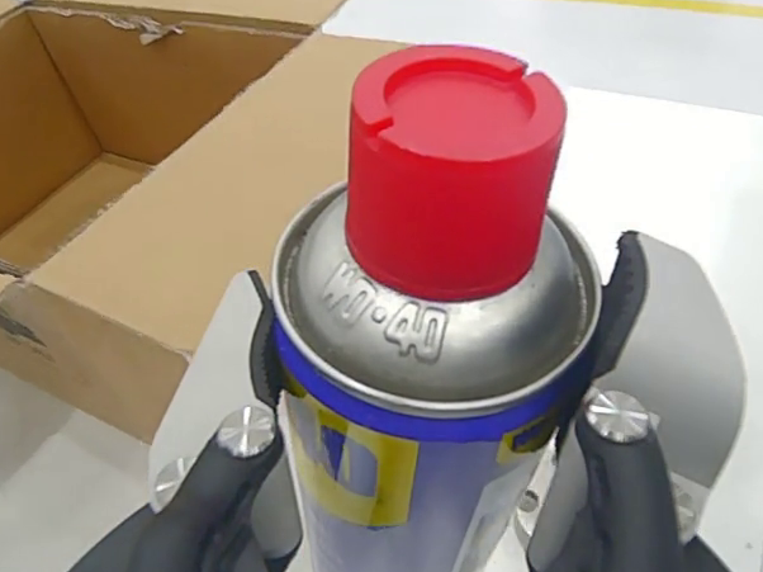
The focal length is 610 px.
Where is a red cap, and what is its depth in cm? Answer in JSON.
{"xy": [456, 133], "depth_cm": 8.2}
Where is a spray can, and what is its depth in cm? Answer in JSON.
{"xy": [434, 301], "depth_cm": 9.3}
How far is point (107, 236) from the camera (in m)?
0.266
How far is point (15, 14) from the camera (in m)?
0.492
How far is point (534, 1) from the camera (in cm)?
227.8
